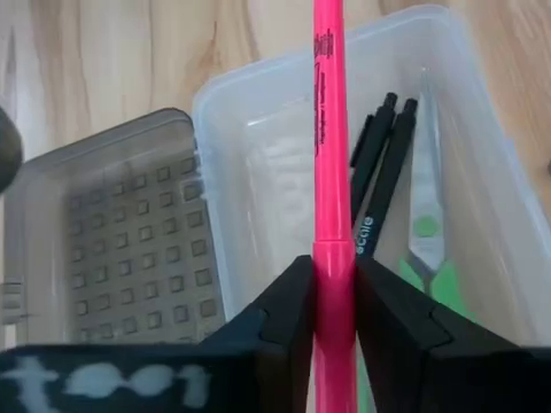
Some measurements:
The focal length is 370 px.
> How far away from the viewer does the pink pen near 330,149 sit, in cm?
~9.9 centimetres
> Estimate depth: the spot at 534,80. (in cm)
~17.4 centimetres
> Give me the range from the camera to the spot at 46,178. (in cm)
~24.4 centimetres
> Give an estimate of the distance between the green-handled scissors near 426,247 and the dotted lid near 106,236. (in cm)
~18.9 centimetres
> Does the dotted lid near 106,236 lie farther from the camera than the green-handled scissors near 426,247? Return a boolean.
true
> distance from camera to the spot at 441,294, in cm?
~15.8 centimetres
